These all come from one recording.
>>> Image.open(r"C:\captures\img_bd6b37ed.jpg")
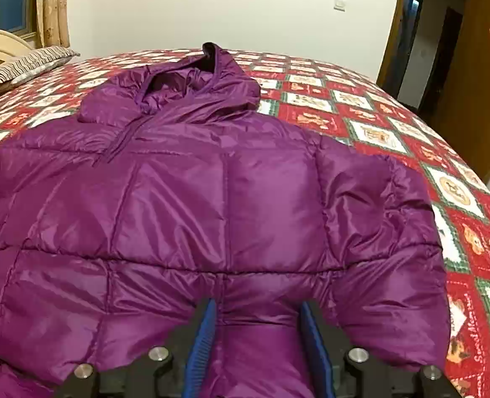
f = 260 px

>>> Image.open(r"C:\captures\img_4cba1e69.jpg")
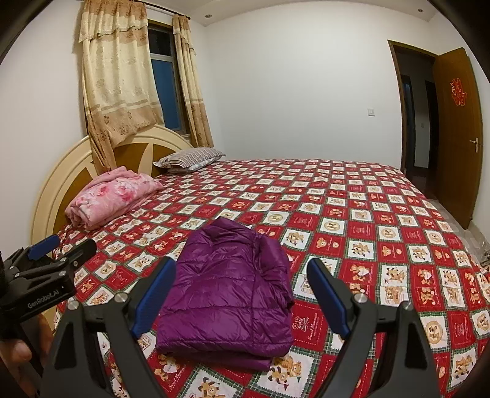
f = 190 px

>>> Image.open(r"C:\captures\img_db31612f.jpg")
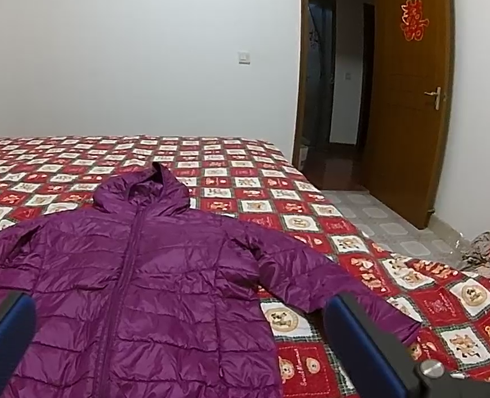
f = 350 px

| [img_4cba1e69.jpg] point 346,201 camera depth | 65.1 cm. |
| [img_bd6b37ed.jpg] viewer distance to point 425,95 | 307.7 cm. |
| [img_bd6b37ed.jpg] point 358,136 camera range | 31.2 cm. |
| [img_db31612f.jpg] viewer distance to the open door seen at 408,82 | 234.1 cm. |
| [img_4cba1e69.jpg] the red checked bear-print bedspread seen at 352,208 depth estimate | 59.1 cm. |
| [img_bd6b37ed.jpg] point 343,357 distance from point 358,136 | 30.6 cm. |
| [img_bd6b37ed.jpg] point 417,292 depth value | 9.1 cm. |
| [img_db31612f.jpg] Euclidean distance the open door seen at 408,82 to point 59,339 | 270.3 cm. |
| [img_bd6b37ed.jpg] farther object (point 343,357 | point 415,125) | Point 415,125. |
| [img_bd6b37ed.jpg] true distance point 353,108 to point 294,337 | 44.3 cm. |
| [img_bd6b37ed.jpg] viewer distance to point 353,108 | 42.4 cm. |
